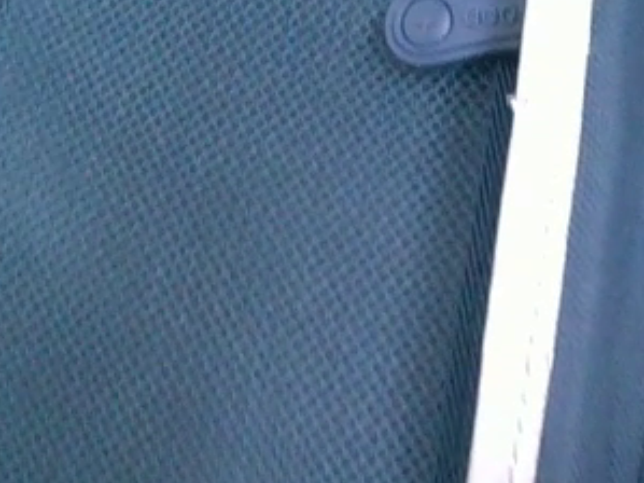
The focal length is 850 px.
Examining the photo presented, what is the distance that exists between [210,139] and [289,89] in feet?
0.050

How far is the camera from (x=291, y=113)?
0.452 ft

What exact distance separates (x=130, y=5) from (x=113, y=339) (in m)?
0.060

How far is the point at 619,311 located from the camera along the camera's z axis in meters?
0.112

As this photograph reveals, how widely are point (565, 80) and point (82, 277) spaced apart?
0.267 ft

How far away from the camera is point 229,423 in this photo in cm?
12.7

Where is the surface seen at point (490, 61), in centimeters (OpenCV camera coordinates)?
(2.6, -2.7, 12.9)

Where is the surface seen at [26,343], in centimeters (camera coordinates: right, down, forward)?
(-4.7, 1.7, 14.1)

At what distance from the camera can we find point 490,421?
10.6cm

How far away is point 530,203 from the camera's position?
4.45 inches

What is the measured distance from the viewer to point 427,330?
0.401 ft

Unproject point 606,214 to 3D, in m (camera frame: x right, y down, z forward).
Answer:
(0.039, -0.004, 0.112)

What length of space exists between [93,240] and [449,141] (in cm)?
6.0

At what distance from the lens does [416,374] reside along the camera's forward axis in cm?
12.1

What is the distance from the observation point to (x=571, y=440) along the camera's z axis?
0.104 m

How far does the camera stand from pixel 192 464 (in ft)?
0.418

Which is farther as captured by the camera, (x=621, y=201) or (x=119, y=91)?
(x=119, y=91)

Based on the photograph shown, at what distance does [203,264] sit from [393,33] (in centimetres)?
4.7

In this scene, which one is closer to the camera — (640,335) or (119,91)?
(640,335)

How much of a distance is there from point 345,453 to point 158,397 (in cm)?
3.1
